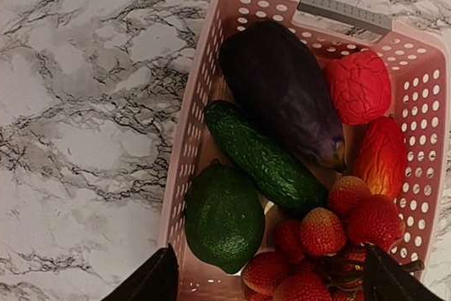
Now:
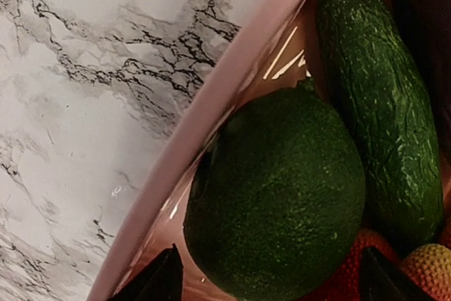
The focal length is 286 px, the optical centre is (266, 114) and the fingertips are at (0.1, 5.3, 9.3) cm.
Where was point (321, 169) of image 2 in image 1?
[224, 192]
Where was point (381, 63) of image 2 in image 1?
[239, 139]
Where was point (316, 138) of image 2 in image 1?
[219, 181]
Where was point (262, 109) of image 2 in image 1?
[198, 179]
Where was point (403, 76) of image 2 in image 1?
[251, 140]
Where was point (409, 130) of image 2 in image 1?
[266, 160]
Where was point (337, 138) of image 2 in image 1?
[230, 178]
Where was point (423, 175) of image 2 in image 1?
[287, 178]
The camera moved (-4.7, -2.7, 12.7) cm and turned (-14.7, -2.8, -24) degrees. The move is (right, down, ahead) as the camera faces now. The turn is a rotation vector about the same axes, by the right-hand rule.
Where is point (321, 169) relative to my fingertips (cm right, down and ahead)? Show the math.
Same point in image 1: (224, 192)
Lens distortion: small
Without the rotation = (224, 192) rotated by (14.7, 2.8, 24) degrees = (227, 99)
Shift in x = 227 − 321 = -94 px
Pixels from centre = 227 − 266 = -39 px
Depth = (focal length × move right − pixels from centre × move ahead) ÷ shift = (286 × (-4.7) − (-39) × 12.7) ÷ (-94) = (-1344.2 − (-495.3)) ÷ (-94) = -848.9 ÷ (-94) = 9.0 cm
Right of the camera = (x − centre x) × depth ÷ focal length = (321 − 266) × 9.0 ÷ 286 = 1.7 cm
Down from the camera = (y − centre y) × depth ÷ focal length = (169 − 114) × 9.0 ÷ 286 = 1.7 cm
Offset = (right, down, depth) − fingertips = (1.7, 1.7, 9.0) − (0.1, 5.3, 9.3) = (1.6, -3.6, -0.3) cm
Between the fingers? no
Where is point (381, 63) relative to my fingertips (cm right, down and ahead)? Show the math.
Same point in image 1: (239, 139)
Lens distortion: small
Without the rotation = (239, 139) rotated by (14.7, 2.8, 24) degrees = (260, 57)
Shift in x = 260 − 381 = -121 px
Pixels from centre = 260 − 266 = -6 px
Depth = (focal length × move right − pixels from centre × move ahead) ÷ shift = (286 × (-4.7) − (-6) × 12.7) ÷ (-121) = (-1344.2 − (-76.2)) ÷ (-121) = -1268 ÷ (-121) = 10.5 cm
Right of the camera ≈ 4.5 cm
Down from the camera ≈ -2.0 cm
Offset = (right, down, depth) − fingertips = (4.5, -2.0, 10.5) − (0.1, 5.3, 9.3) = (4.4, -7.3, 1.2) cm
Between the fingers? no
